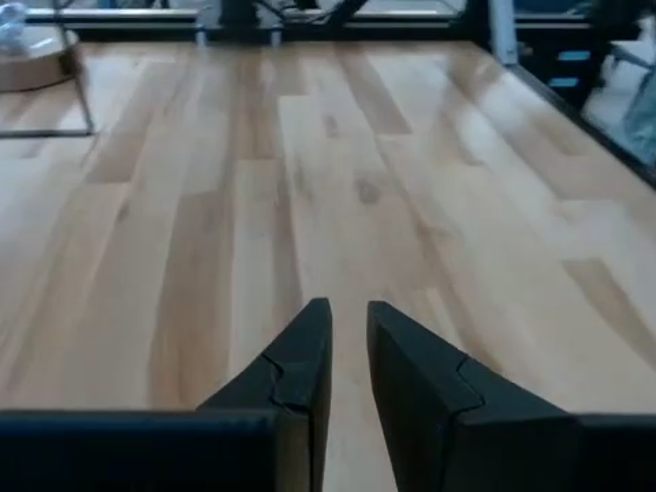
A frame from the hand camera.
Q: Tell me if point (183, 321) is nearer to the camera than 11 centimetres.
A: No.
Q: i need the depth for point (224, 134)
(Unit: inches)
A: 15.5
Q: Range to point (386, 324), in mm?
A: 91
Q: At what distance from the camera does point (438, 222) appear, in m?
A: 0.316
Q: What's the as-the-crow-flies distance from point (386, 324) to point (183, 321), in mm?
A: 177
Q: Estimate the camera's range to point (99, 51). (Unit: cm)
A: 52.6
